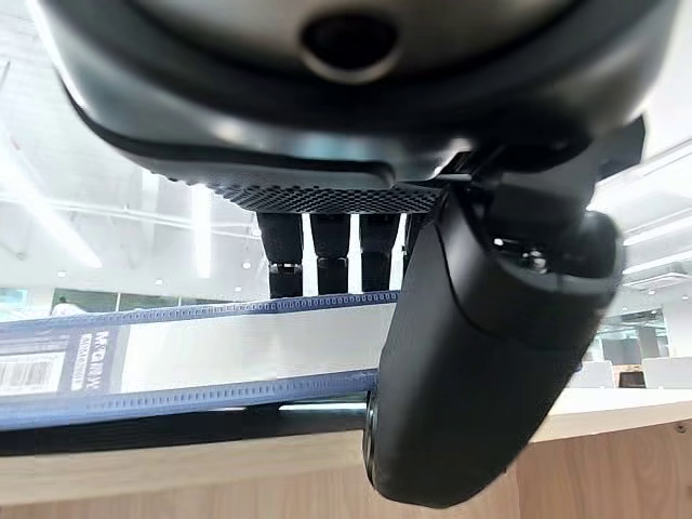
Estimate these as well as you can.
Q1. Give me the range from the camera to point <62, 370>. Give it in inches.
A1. Close to 4.1 inches.

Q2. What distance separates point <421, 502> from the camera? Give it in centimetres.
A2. The depth is 8.2 centimetres.

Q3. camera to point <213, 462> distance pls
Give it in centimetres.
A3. Around 12.1 centimetres.

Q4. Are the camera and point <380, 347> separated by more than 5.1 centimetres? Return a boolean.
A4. true

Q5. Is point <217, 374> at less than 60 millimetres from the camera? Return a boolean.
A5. false

